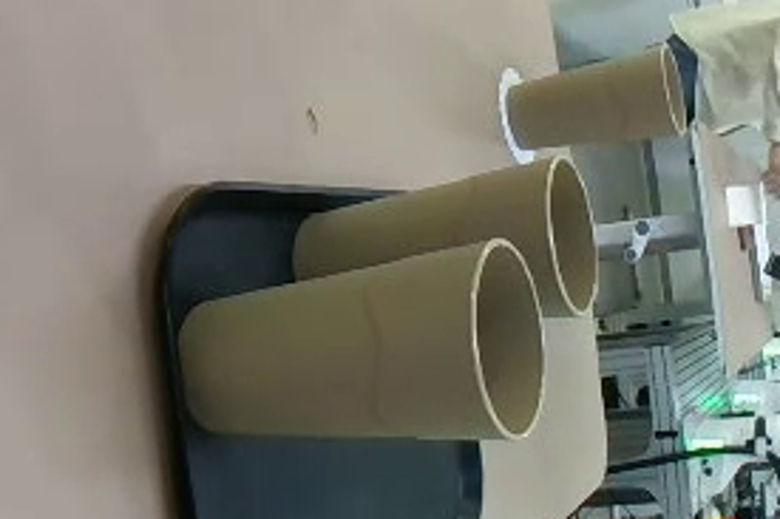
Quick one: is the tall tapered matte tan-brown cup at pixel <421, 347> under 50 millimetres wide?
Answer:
no
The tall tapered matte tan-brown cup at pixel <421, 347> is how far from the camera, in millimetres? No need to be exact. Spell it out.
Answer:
four hundred ten millimetres
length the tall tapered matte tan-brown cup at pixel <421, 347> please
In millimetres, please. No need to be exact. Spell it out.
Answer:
one hundred sixty-eight millimetres
